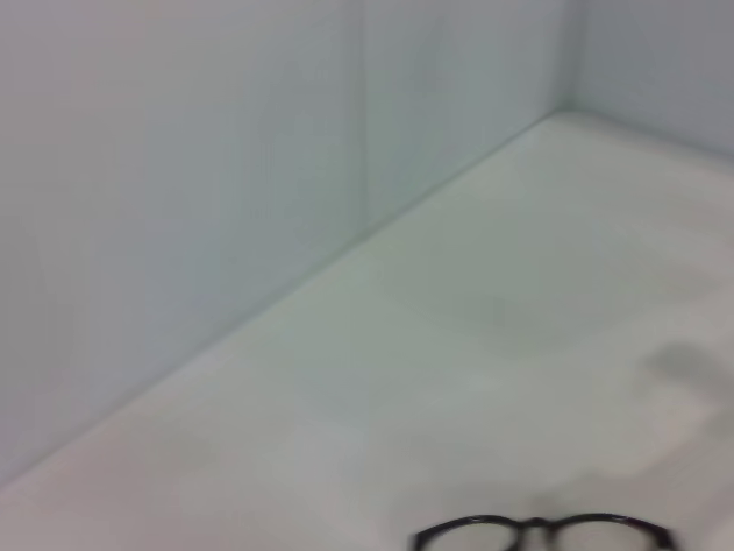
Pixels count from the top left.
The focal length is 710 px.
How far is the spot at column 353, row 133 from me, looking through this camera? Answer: Depth: 57.5 centimetres.
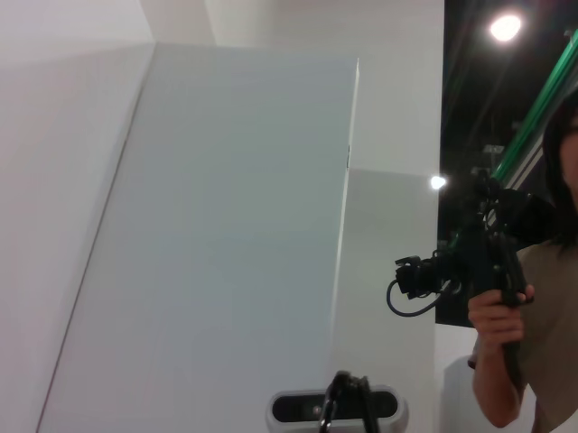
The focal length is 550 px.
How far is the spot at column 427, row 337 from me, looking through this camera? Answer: Depth: 162.0 centimetres.
